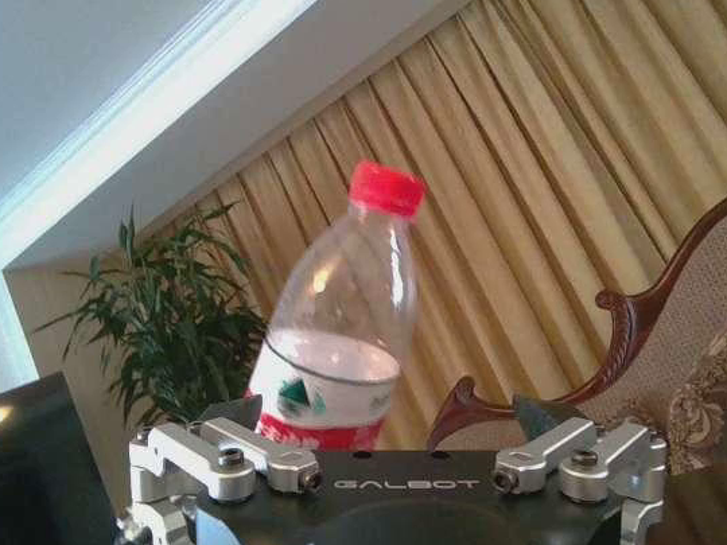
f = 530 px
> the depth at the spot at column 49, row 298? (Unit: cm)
~274.2cm
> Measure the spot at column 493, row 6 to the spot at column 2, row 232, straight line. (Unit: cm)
~256.1cm
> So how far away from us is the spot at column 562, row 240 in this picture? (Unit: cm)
~222.6cm
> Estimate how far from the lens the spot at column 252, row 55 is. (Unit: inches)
~77.5in
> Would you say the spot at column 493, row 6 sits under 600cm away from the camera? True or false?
true
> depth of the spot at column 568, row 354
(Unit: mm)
~2247mm
